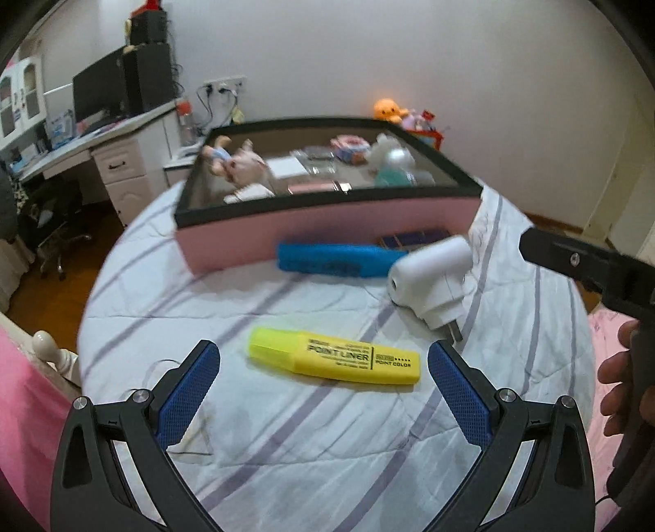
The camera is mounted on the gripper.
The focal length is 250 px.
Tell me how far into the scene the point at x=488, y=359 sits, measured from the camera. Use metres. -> Approx. 0.144 m
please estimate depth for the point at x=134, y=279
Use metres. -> Approx. 0.177 m
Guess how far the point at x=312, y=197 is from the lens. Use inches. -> Approx. 6.8 in
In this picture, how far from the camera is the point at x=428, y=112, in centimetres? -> Approx. 114.3 cm
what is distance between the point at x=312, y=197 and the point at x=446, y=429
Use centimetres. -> Approx. 17.5 cm
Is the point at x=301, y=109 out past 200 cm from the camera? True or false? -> False
